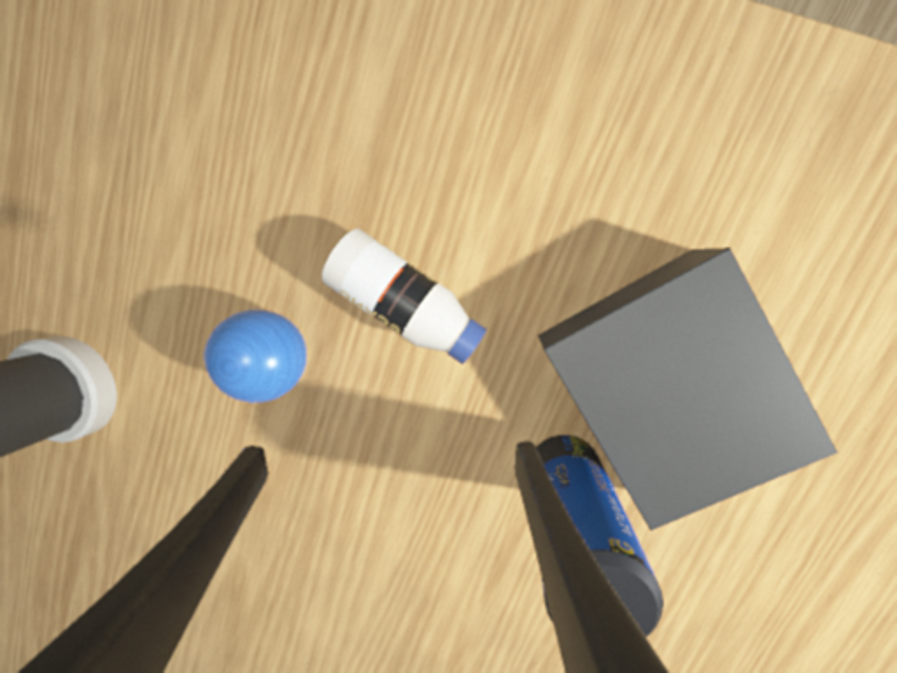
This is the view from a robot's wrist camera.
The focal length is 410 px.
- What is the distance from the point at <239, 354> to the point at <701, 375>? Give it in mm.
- Roughly 284mm
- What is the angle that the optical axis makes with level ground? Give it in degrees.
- Roughly 77 deg
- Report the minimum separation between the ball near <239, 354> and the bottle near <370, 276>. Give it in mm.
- Roughly 39mm
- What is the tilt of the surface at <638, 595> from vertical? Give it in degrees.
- Roughly 90 deg
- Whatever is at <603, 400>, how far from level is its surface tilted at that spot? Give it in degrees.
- Roughly 0 deg
